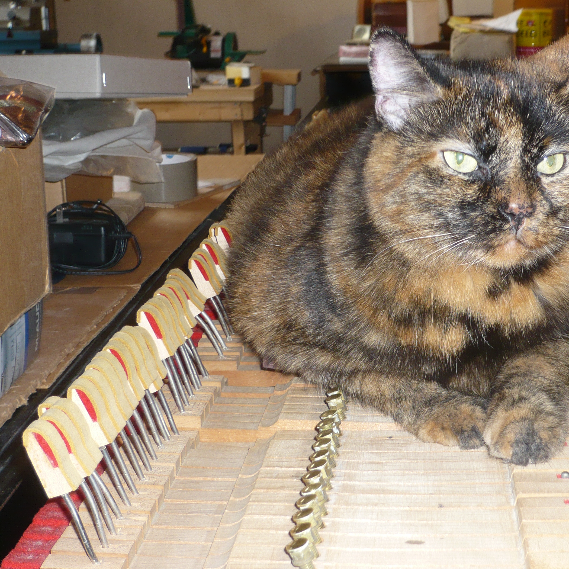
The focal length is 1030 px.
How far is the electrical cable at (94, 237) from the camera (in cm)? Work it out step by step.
Edge pixels: (48, 242), (138, 242)
Real size ≈ 8.8 cm
Size in pixels = 138 − 48 = 90 px
Depth = focal length × real size ÷ size in pixels = 1030 × 8.8 ÷ 90 = 100.7 cm
